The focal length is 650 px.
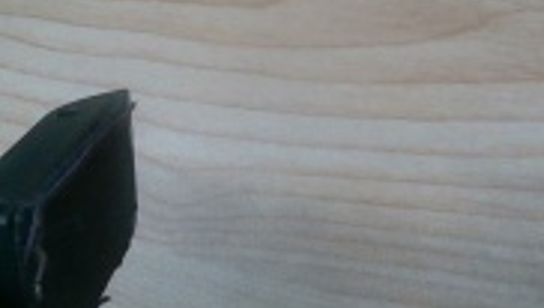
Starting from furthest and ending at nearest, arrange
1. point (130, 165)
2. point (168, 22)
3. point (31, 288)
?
1. point (168, 22)
2. point (130, 165)
3. point (31, 288)

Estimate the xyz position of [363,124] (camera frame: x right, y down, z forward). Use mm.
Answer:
(21, -7, 148)

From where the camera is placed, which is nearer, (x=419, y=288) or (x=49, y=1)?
(x=419, y=288)

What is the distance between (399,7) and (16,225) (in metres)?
0.127

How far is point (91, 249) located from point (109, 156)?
0.013 m

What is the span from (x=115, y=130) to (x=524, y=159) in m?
0.090

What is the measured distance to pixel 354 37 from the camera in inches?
6.45

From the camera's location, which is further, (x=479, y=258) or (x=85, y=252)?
(x=479, y=258)

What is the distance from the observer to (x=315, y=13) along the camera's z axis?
0.170 m

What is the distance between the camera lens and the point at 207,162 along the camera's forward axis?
145mm

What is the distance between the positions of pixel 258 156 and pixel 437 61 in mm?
51

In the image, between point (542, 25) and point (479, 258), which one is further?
point (542, 25)

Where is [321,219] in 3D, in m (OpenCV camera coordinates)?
(0.010, 0.013, 0.134)

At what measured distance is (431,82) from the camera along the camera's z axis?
15.3 cm

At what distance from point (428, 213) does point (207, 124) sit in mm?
54

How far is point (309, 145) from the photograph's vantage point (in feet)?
0.476

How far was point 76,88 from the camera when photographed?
162mm

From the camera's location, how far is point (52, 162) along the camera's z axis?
0.076 m

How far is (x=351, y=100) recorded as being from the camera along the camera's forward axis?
0.152 meters

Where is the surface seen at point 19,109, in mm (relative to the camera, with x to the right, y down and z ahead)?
(-61, -11, 160)

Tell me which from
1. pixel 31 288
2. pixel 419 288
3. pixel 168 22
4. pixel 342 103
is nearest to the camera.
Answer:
pixel 31 288

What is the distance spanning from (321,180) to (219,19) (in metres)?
0.058

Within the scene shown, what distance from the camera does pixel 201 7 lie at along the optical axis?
175 mm
